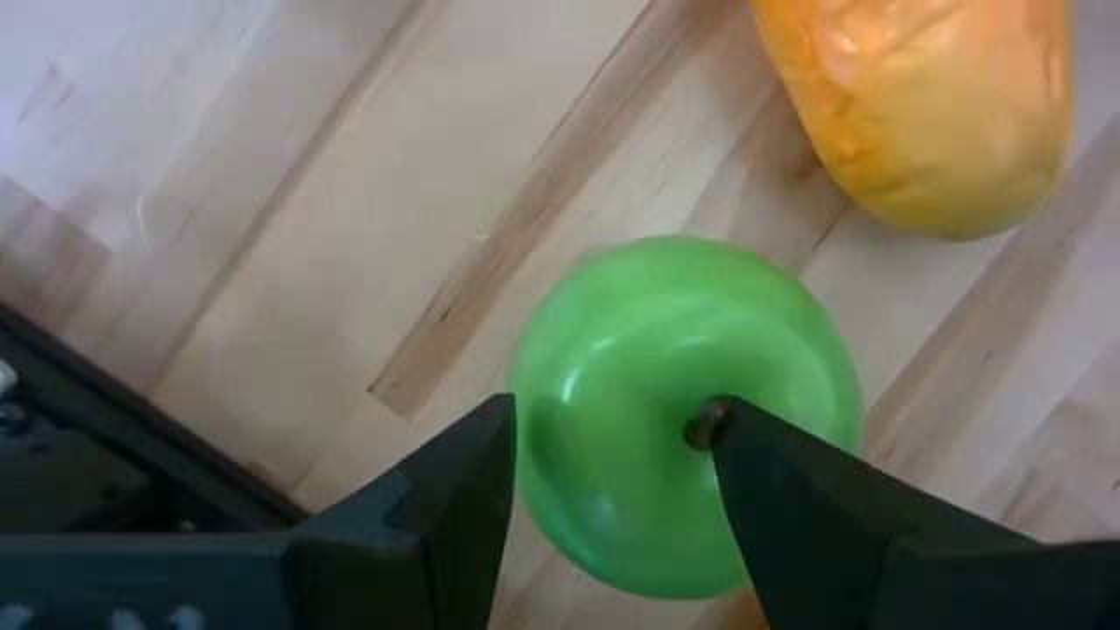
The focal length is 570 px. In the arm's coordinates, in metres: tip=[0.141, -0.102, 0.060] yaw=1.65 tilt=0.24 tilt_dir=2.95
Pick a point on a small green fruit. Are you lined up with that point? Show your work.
Small green fruit: pixel (681, 412)
Where the gripper would land: (617, 419)
Error right in the image ≈ 0.011 m
Error up in the image ≈ 0.003 m
Image right, in the arm's axes = (cos(yaw), sin(yaw)) = (cos(1.65), sin(1.65)) = (-0.079, 0.997)
Image up, in the arm's axes = (-sin(yaw), cos(yaw)) = (-0.997, -0.079)
Move = error right × image right + error up × image up = 0.011 × (-0.079, 0.997) + 0.003 × (-0.997, -0.079) = (-0.004, 0.011) m
Goal = tip + move = (0.141, -0.102) + (-0.004, 0.011) = (0.137, -0.091) m
Length of the move = √((-0.004)² + 0.011²) = 0.012 m
Lined up (within 0.02 m)? 0.012 < 0.02, so yes
